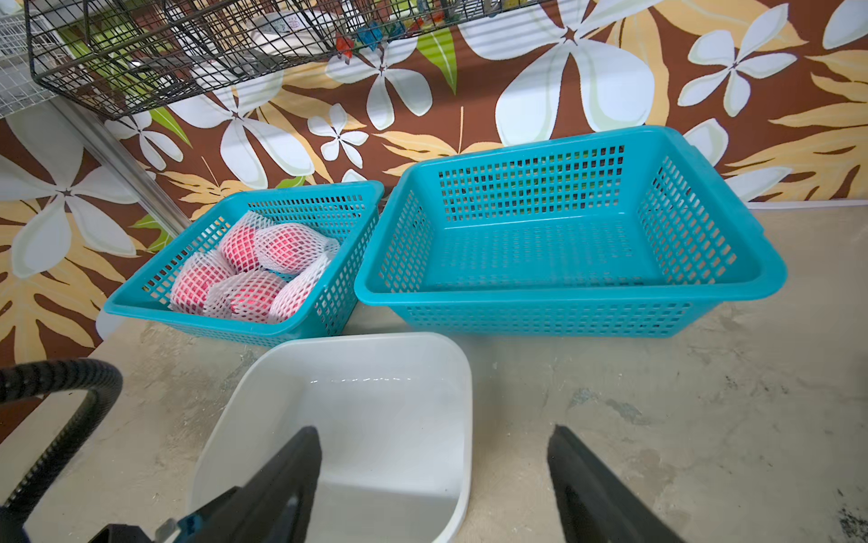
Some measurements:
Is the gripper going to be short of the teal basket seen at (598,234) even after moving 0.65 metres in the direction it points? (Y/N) N
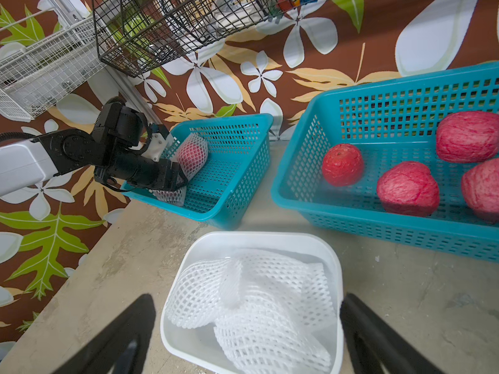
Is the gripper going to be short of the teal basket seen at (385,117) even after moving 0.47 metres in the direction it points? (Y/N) N
